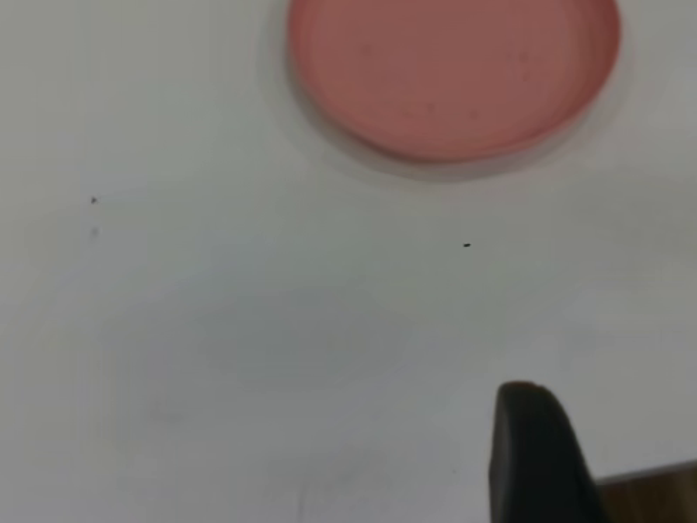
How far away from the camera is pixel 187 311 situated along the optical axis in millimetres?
460

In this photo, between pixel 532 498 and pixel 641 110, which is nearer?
pixel 532 498

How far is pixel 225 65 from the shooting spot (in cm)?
53.3

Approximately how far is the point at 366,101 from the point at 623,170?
0.506 ft

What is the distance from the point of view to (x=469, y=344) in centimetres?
45.0

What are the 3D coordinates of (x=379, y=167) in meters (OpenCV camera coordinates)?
(0.018, -0.055, 0.499)

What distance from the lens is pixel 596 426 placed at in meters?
0.431

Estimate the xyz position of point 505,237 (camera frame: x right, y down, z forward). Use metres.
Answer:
(0.087, -0.013, 0.477)

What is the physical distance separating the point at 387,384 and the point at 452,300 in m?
0.059

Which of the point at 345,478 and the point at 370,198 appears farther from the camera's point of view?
the point at 370,198

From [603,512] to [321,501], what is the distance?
33.8 centimetres

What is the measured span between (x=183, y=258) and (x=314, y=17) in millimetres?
180

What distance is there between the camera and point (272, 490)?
1.372ft

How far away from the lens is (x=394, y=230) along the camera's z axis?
1.576 ft

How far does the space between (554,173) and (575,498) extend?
41.7 cm

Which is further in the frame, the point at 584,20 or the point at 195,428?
the point at 584,20

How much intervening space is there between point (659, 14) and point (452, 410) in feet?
0.963

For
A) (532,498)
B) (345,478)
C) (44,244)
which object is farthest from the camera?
(44,244)

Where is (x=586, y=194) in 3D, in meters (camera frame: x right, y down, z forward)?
(0.135, -0.038, 0.489)

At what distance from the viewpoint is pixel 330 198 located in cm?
49.0

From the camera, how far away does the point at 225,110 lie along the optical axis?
0.518 meters

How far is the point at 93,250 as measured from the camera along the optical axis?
18.78 inches

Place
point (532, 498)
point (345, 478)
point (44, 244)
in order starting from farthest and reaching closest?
1. point (44, 244)
2. point (345, 478)
3. point (532, 498)
